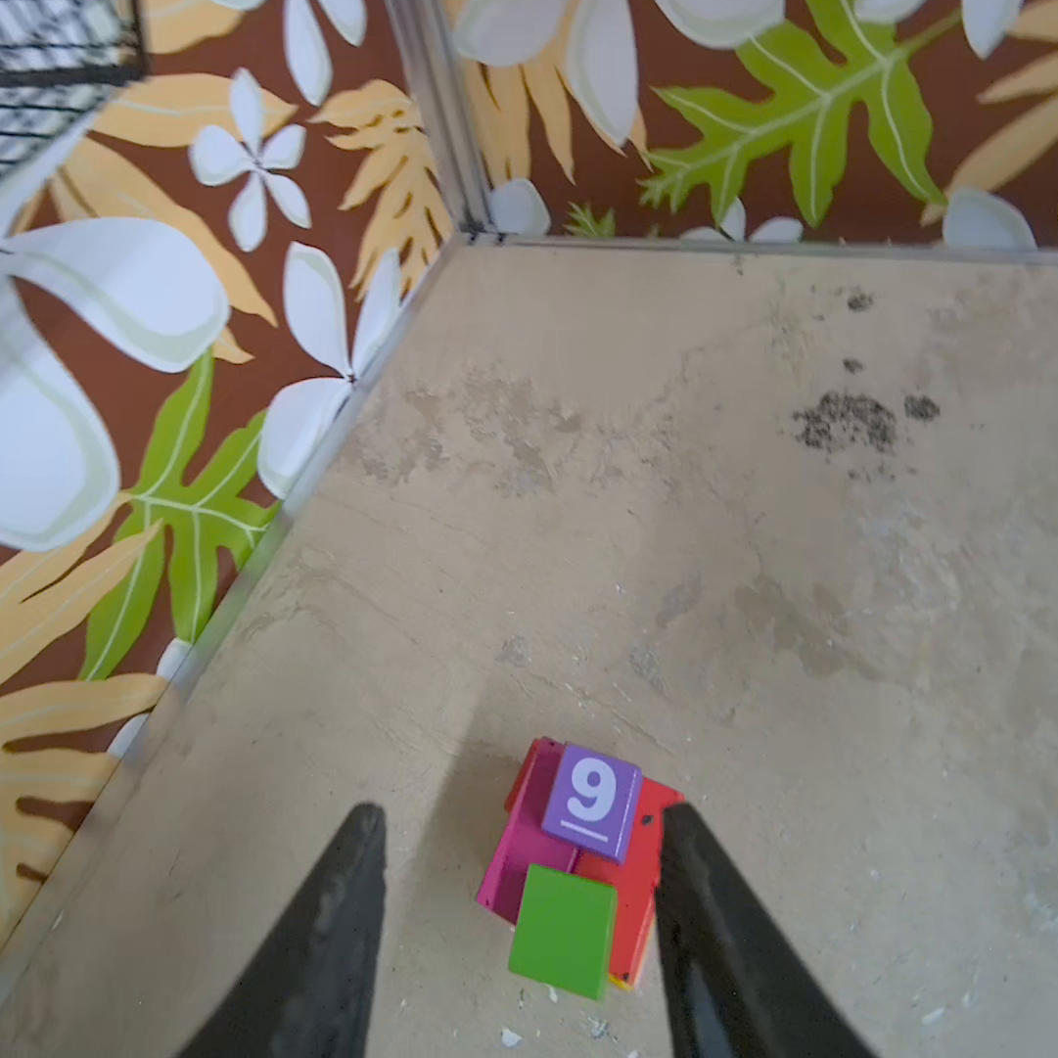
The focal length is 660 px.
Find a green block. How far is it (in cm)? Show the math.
Position in the image: (567, 912)
Edges: (518, 922), (611, 941)
Size in pixels = √((611 - 518)² + (941 - 922)²) = 95 px
Actual size ≈ 3.1 cm
Distance = focal length × actual size / size in pixels = 660 × 3.1 / 95 = 21.5 cm
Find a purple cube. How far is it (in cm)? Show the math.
Position in the image: (599, 786)
Edges: (552, 791), (632, 814)
Size in pixels = √((632 - 552)² + (814 - 791)²) = 83 px
Actual size ≈ 2.9 cm
Distance = focal length × actual size / size in pixels = 660 × 2.9 / 83 = 23.1 cm
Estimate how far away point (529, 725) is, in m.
0.333
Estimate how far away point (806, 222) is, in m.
0.568
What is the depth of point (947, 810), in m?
0.275
